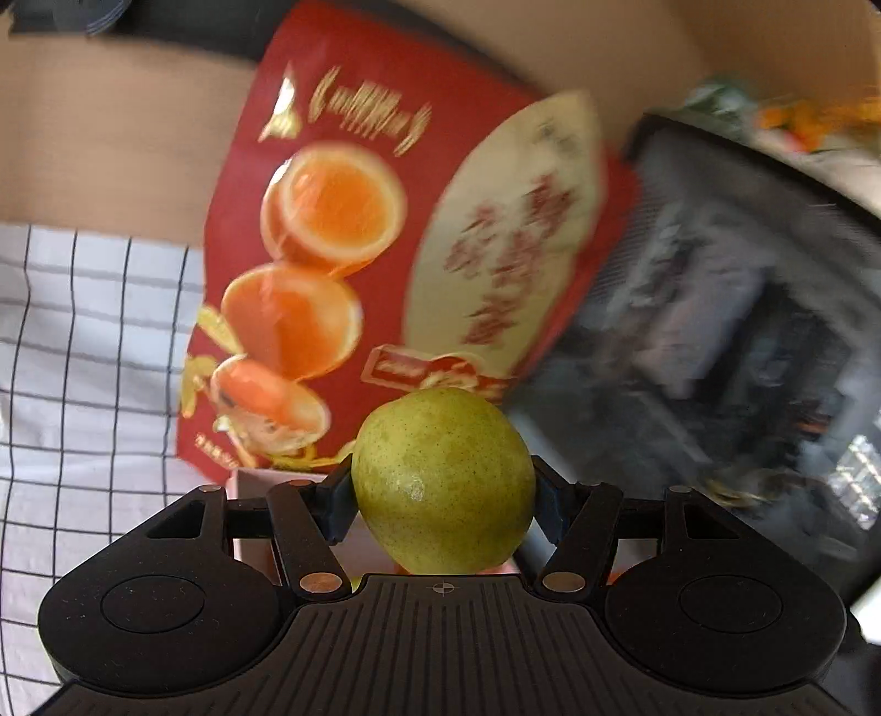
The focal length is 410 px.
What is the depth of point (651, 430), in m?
0.32
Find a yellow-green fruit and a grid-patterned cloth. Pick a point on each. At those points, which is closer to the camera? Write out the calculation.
Yellow-green fruit: pixel (441, 468), depth ~ 10.3 cm
Grid-patterned cloth: pixel (96, 314), depth ~ 23.7 cm
Compare the depths: 10.3 < 23.7
Closer: yellow-green fruit
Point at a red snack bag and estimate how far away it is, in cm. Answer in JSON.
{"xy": [411, 220], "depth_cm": 22.1}
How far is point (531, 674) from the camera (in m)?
0.04
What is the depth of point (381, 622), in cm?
5.2
